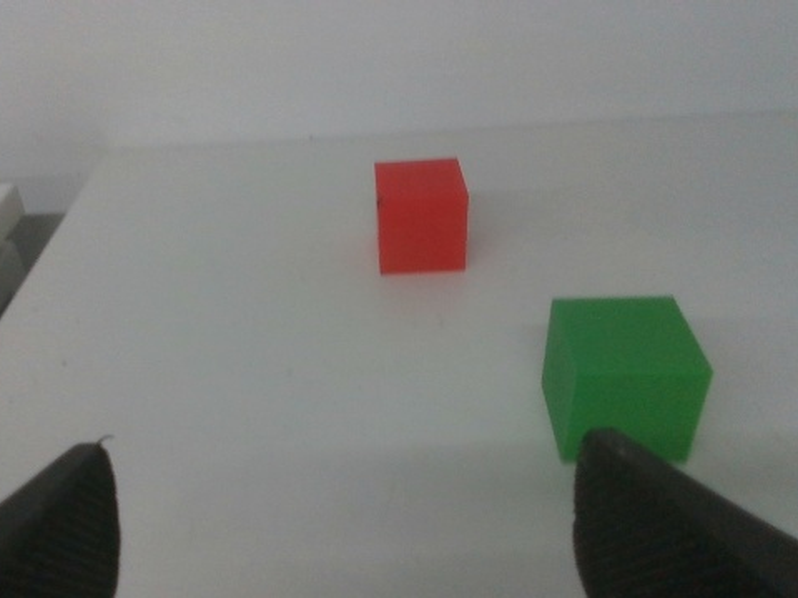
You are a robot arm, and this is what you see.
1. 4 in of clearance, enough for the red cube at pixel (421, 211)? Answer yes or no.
yes
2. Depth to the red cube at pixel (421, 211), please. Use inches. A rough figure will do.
about 16 in
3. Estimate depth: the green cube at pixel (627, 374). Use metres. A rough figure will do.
about 0.29 m
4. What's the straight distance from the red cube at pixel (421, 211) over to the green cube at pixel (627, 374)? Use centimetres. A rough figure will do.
about 16 cm
